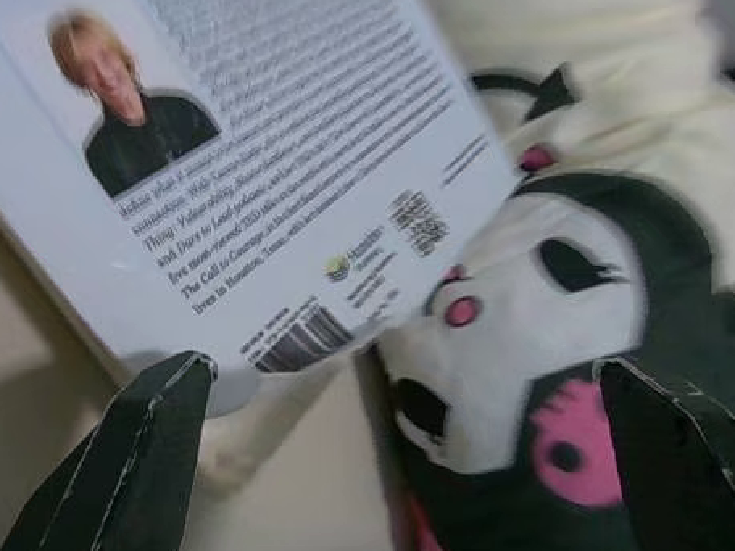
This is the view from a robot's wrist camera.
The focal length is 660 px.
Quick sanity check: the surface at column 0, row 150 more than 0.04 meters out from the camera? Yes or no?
Yes
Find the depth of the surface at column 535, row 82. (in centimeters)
It's 23.6 centimeters away.
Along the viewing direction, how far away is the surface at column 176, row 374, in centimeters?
It's 9.5 centimeters away.
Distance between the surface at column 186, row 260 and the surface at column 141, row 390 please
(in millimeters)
Roughly 51 millimeters in a straight line.
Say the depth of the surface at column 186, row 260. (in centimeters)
Around 13.4 centimeters.
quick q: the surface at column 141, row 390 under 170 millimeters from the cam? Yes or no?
Yes
